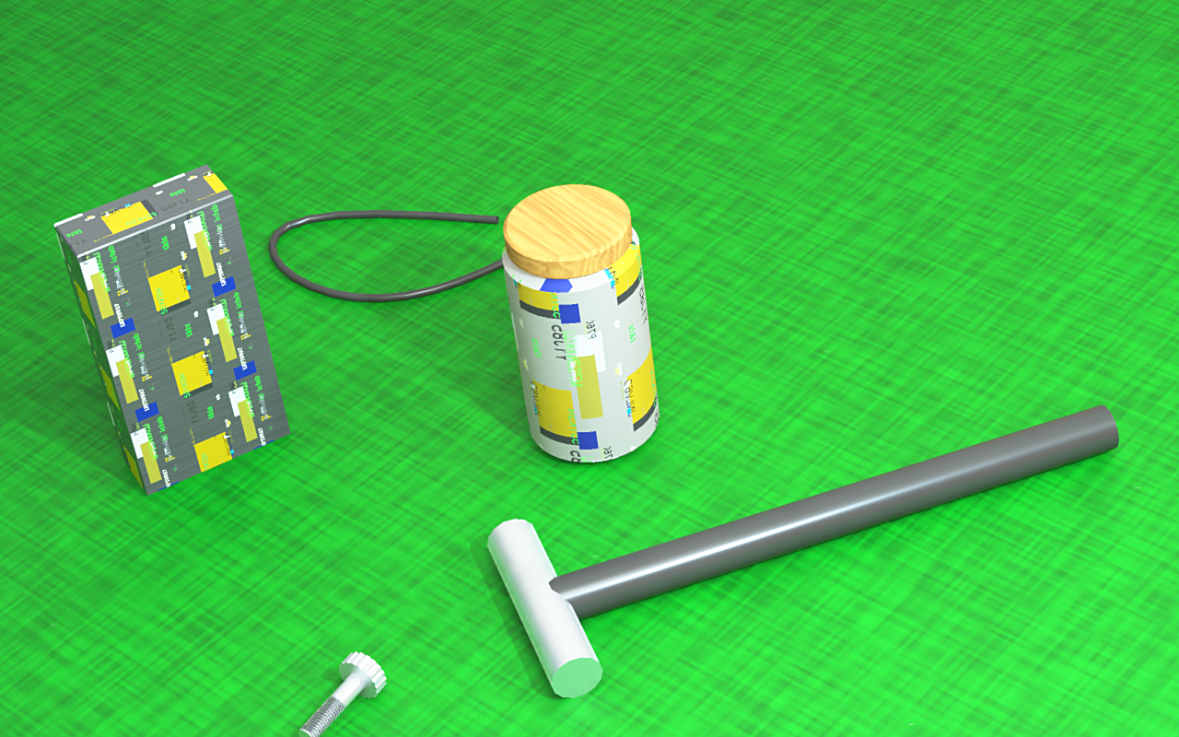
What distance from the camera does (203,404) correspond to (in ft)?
4.56

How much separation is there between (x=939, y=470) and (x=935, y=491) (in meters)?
0.01

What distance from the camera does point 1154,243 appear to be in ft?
4.87

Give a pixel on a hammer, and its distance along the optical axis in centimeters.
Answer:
(764, 536), 129.6 centimeters

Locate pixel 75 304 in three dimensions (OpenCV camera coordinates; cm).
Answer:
(-31.9, -4.0, 155.3)

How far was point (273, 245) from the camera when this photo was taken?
1570 mm

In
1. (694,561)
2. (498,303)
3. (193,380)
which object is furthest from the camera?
(498,303)

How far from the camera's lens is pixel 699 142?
63.64 inches

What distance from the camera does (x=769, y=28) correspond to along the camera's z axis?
1713 mm

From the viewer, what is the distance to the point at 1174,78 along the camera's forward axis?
1.61 metres

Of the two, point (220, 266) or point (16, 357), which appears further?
point (16, 357)

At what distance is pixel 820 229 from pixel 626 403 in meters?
0.23

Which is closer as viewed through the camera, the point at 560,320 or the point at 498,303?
the point at 560,320

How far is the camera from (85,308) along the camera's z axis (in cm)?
134.0

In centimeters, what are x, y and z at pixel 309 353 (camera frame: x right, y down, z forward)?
(-16.6, -0.9, 149.0)

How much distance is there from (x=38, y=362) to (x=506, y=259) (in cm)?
34.6

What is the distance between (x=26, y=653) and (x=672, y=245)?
0.47 meters

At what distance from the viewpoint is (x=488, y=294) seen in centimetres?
151.6
